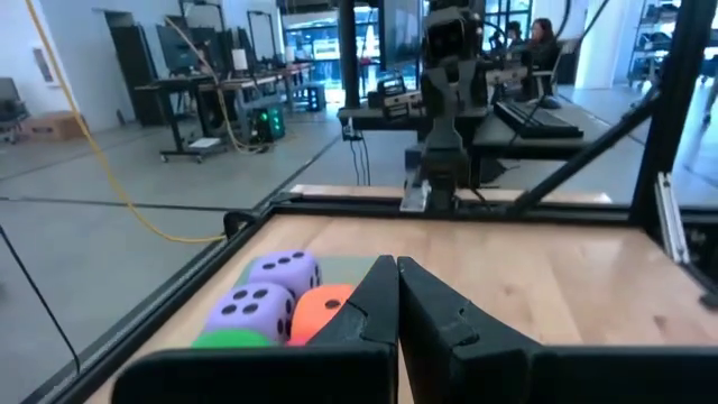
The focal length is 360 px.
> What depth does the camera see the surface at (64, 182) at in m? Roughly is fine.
3.8 meters
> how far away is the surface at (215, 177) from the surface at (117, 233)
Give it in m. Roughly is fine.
1.2 meters
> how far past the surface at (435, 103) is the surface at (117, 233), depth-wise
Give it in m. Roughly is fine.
2.2 meters
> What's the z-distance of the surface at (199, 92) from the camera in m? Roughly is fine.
4.3 meters
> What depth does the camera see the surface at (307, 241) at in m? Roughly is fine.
0.7 meters
